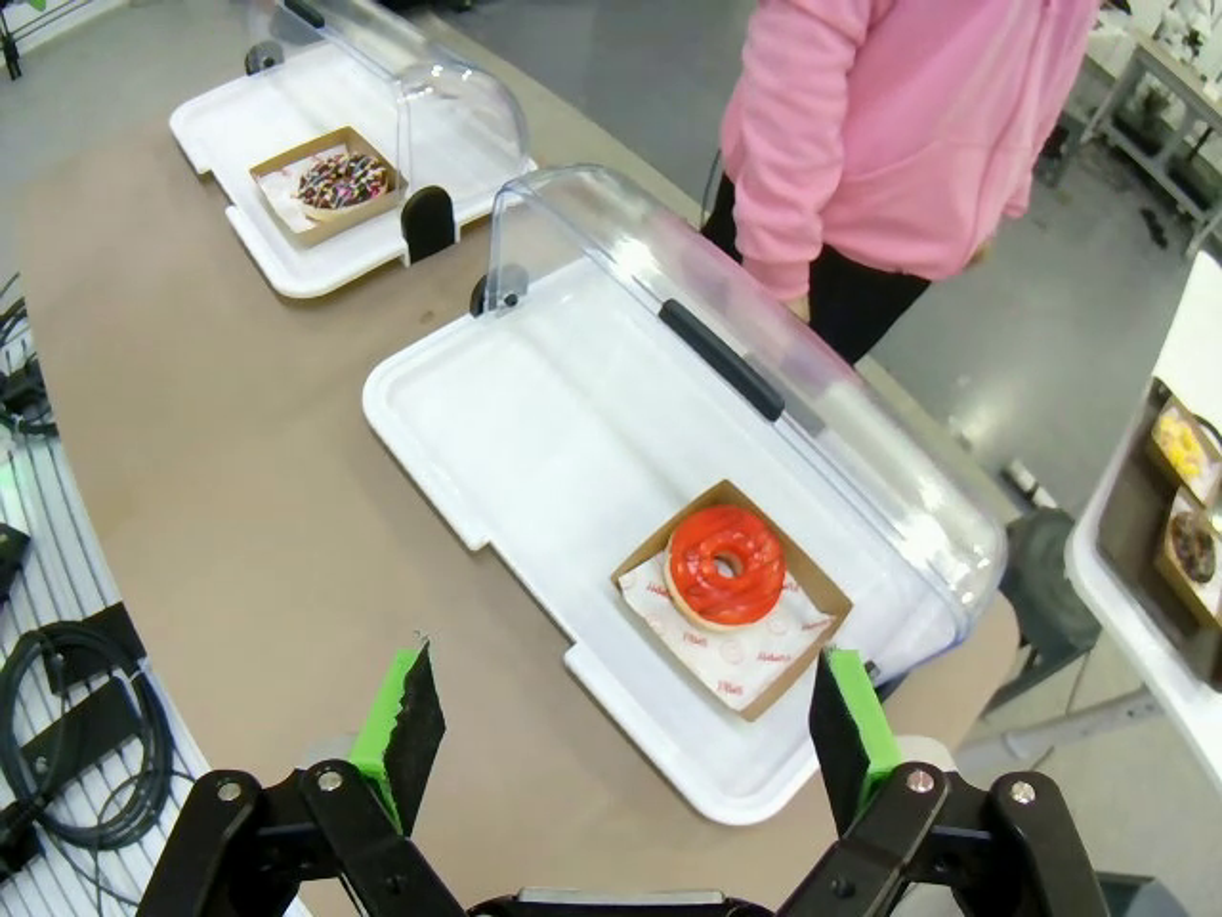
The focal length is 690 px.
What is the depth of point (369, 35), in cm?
51.6
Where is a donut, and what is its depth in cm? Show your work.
Position in the image: (722, 564)
Edge pixels: (725, 507), (725, 629)
Size in the image = 629 - 507 = 122 px
Real size ~ 9.2 cm
Depth = focal length * real size / size in the image = 690 * 9.2 / 122 = 52.0 cm
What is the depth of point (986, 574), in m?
0.360
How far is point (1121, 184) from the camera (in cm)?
308.5
